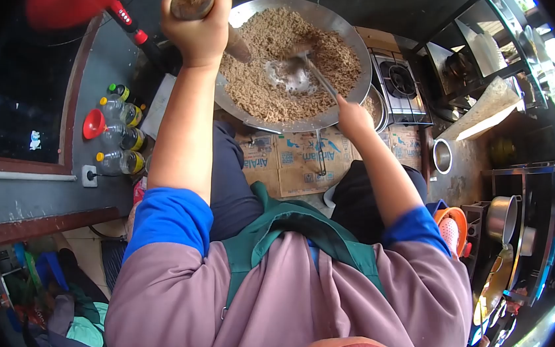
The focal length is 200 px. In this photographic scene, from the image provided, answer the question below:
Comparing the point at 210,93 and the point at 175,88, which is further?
the point at 210,93

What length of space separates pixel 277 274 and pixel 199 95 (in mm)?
227

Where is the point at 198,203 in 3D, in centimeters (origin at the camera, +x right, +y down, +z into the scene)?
(-11.0, 4.2, 26.9)

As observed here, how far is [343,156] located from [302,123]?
0.365 metres

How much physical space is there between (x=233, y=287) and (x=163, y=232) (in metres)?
0.098

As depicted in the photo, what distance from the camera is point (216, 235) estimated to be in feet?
1.141

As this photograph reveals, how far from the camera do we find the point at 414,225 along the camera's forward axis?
0.286 m

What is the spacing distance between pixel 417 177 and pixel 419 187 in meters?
0.029

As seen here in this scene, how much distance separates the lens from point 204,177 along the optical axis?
1.002 ft

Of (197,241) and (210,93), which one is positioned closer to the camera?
(197,241)

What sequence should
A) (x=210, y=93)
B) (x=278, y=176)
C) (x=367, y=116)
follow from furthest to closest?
(x=278, y=176) > (x=367, y=116) > (x=210, y=93)

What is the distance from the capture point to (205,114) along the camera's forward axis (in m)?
0.257

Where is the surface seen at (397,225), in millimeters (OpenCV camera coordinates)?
(219, 93, 315)

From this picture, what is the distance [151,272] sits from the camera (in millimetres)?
142

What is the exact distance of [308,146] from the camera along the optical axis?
2.932ft

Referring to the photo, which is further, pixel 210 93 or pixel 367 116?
pixel 367 116

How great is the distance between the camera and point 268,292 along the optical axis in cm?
16.1

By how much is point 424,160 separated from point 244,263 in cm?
113.1

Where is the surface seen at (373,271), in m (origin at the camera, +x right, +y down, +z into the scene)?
(0.120, 0.121, 0.211)

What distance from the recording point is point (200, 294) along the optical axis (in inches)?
5.67

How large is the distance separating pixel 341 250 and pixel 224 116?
0.772 metres

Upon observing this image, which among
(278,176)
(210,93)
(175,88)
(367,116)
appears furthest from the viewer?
(278,176)

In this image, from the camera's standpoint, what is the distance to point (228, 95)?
2.108ft
